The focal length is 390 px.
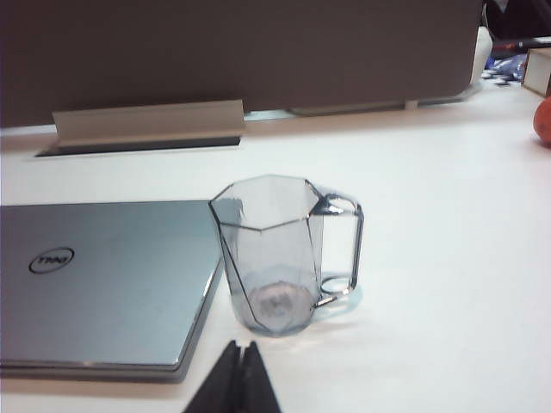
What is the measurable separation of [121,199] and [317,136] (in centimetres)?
33.5

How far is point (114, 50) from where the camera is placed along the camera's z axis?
28.31 inches

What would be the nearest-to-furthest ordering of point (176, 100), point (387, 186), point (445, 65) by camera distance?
point (387, 186), point (445, 65), point (176, 100)

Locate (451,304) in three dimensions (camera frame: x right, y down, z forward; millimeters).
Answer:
(136, 79, 313)

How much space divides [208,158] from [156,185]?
0.347 ft

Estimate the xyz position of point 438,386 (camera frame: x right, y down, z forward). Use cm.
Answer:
(10.1, 11.6, 25.1)

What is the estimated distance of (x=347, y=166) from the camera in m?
0.557

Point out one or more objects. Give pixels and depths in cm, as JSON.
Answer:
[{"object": "cup", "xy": [271, 255], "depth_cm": 26.1}, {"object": "laptop", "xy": [104, 280], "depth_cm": 34.4}]

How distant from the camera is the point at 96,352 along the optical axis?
0.910ft

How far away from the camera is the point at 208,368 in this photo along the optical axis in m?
0.278

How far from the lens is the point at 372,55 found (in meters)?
0.697

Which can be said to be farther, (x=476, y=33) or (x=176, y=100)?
(x=176, y=100)

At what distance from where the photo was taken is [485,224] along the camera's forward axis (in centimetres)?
40.6

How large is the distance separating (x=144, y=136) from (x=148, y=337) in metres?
0.549

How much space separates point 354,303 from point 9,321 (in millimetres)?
274

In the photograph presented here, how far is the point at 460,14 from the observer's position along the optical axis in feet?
2.150

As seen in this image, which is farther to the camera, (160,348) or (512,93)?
(512,93)

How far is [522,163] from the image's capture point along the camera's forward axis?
522 millimetres
